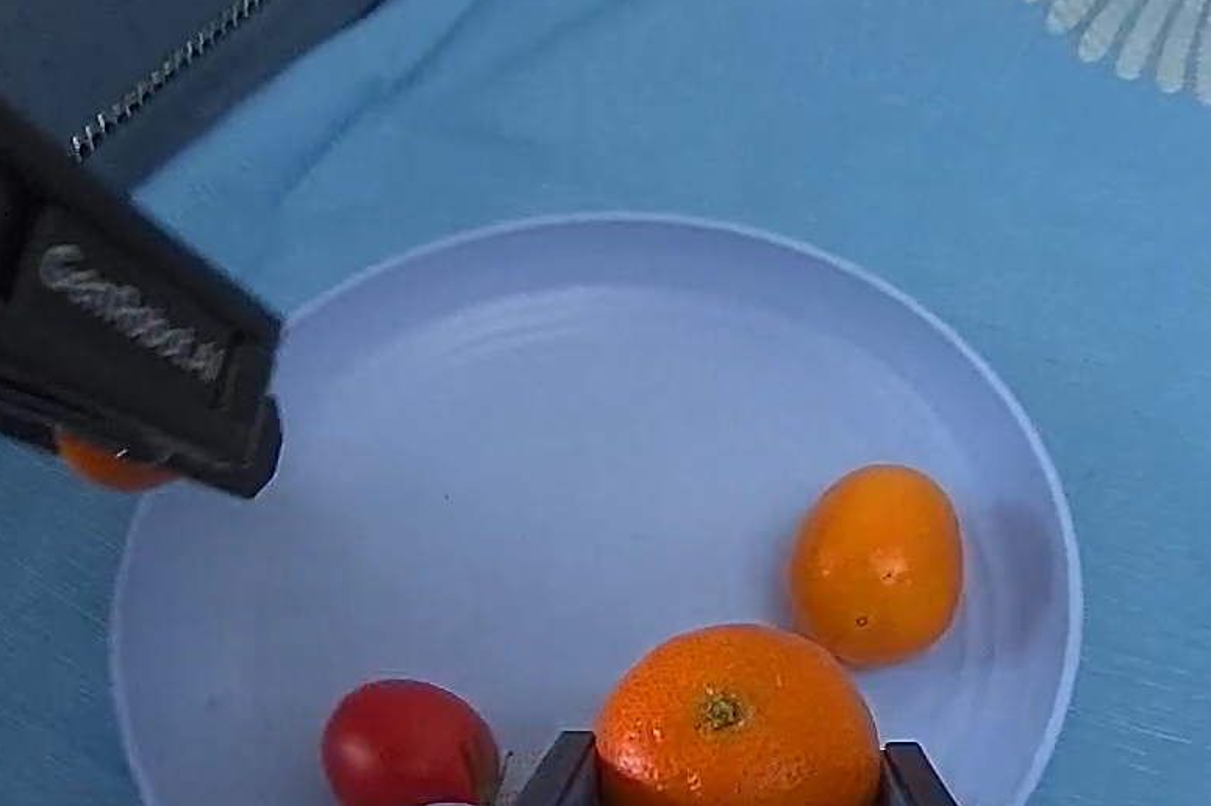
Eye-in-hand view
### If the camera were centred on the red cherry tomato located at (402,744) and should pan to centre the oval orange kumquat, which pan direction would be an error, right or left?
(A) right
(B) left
(B)

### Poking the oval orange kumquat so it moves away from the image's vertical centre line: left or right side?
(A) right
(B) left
(B)

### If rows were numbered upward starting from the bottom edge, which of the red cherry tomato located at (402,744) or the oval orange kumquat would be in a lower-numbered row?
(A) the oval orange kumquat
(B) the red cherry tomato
(B)

